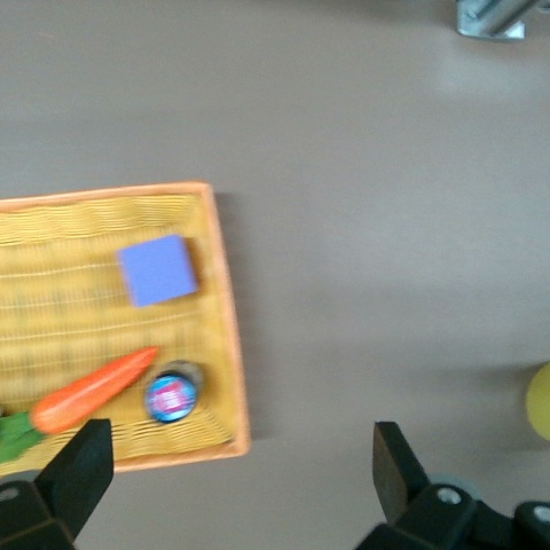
**Question:** In this picture, the basket at <41, 312> is left of the gripper or right?
**Answer:** left

**Question:** Given the gripper's current pointing direction, how far ahead of the fingertips is the basket at <41, 312> (inches)? No need to be exact.
**Answer:** 13

